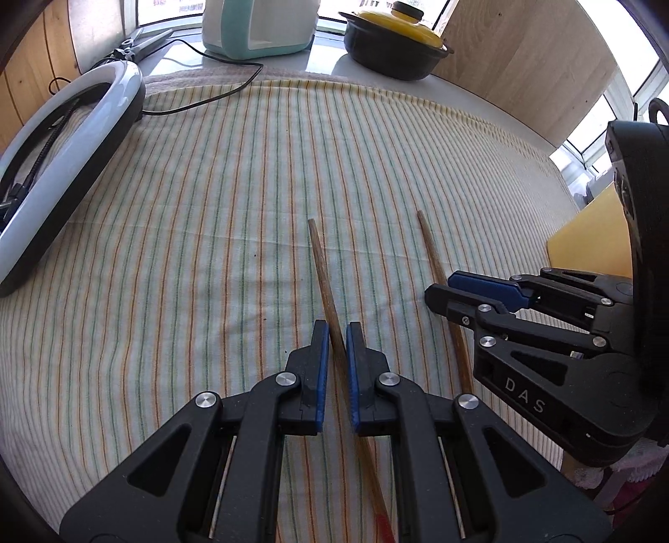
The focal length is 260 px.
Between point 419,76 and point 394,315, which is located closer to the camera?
point 394,315

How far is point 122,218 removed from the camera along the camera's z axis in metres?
0.121

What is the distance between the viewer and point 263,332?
123 mm

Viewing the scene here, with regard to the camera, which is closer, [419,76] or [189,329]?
[189,329]

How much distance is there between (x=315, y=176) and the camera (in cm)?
17.3

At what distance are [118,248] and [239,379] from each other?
0.106 meters

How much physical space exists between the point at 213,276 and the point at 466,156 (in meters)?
0.277

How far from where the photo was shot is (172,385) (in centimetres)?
9.8

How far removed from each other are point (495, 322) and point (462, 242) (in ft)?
0.347

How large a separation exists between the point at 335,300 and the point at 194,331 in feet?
0.256

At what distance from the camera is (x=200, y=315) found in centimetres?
11.7

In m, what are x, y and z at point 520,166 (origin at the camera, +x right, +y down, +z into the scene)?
(0.283, -0.149, 0.298)

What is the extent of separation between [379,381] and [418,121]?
10.80 inches

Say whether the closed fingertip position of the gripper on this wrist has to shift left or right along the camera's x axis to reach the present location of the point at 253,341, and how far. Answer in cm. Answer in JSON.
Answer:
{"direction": "left", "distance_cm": 4.0}

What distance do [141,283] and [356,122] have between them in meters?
0.216

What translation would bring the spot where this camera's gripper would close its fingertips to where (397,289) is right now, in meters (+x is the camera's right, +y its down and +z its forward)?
(0.038, -0.019, 0.023)

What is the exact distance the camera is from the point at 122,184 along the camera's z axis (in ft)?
0.422

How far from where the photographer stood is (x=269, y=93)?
20.0 cm

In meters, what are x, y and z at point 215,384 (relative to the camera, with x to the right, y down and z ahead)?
(-0.058, 0.059, 0.105)

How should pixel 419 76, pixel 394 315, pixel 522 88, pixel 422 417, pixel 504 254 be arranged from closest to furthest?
pixel 422 417, pixel 394 315, pixel 504 254, pixel 419 76, pixel 522 88

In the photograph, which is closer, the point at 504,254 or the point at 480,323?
the point at 480,323

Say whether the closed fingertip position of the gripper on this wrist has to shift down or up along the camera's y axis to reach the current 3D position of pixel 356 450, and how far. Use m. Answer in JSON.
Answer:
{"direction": "down", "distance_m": 0.063}

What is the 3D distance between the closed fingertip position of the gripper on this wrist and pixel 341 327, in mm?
6

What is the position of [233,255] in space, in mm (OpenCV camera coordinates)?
(-56, -5, 135)

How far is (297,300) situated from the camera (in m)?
0.135

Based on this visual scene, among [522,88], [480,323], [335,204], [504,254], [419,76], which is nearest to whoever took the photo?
[480,323]

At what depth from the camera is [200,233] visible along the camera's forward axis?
13.4 centimetres
